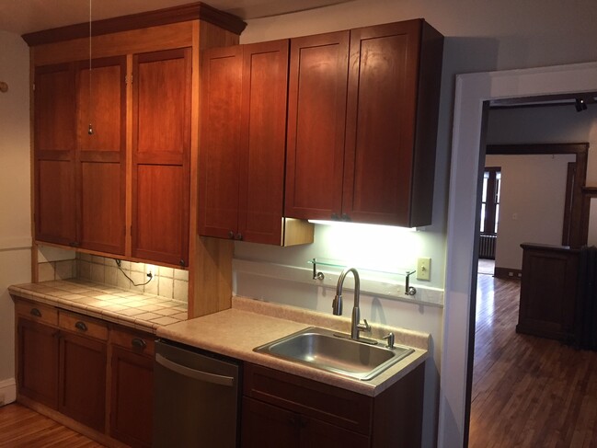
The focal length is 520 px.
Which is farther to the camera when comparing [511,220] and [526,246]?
[511,220]

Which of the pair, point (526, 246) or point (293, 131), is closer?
point (293, 131)

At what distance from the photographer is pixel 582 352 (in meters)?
5.61

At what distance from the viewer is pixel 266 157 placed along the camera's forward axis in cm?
267

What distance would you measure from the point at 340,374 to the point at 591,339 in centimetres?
467

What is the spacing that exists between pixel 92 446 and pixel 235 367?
140 cm

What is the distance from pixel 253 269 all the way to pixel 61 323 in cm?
132

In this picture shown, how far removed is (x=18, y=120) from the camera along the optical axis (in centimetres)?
369

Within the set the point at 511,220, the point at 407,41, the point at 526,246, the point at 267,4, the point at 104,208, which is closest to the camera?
the point at 407,41

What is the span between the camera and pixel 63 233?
3.56 metres

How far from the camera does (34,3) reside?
116 inches

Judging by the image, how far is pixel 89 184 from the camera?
3396 mm

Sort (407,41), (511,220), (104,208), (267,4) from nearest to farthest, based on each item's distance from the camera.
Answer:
(407,41) → (267,4) → (104,208) → (511,220)

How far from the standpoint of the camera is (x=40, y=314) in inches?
137

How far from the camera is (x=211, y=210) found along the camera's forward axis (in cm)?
288

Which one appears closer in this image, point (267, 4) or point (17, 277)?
point (267, 4)

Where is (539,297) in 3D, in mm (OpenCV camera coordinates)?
(2786, 851, 6064)

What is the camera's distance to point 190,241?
295 centimetres

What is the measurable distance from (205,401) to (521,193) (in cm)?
819

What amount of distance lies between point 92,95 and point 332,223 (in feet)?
5.99

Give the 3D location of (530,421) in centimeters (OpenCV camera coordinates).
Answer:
(170, 145, 385)

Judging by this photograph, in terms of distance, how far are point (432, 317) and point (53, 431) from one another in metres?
2.51

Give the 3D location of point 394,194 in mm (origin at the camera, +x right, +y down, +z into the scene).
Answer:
(420, -129, 2302)
